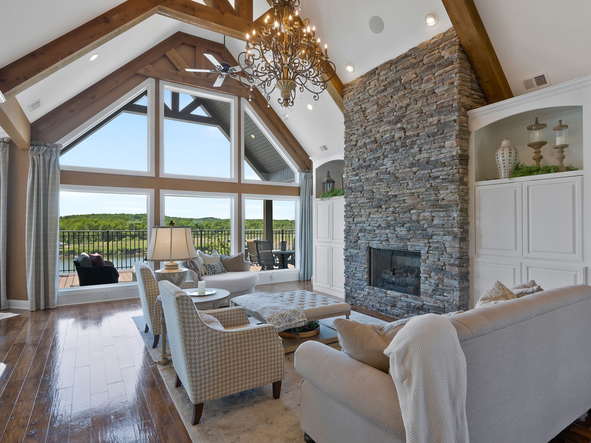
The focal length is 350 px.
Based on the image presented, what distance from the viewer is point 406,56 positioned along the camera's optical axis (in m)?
4.73

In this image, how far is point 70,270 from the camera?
6.18 meters

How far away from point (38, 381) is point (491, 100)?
5.55 meters

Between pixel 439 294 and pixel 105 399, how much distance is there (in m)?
3.63

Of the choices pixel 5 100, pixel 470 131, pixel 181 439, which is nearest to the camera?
pixel 181 439

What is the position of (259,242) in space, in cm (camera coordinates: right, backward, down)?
(-78, -781, 45)

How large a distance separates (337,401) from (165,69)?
261 inches

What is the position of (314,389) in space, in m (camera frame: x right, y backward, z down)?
(0.11, -2.02, 0.96)

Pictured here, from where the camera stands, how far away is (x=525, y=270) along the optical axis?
3681 mm

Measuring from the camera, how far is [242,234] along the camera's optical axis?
7.37 metres

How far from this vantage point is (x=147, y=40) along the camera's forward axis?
19.4 feet

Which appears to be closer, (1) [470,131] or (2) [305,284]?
(1) [470,131]

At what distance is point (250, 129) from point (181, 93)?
1.50 metres

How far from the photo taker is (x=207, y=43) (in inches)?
275

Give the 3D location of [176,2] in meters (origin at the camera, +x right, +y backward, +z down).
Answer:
(-1.41, -4.28, -2.61)

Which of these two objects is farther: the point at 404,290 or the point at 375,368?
the point at 404,290

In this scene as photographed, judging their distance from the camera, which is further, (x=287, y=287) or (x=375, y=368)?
(x=287, y=287)

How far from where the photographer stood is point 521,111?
12.4 feet

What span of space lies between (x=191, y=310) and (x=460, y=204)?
3.30m

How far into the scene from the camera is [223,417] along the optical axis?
2460mm

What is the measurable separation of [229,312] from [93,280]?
4.11 meters

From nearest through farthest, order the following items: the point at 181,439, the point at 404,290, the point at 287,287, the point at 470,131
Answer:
the point at 181,439 < the point at 470,131 < the point at 404,290 < the point at 287,287

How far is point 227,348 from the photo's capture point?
2408mm
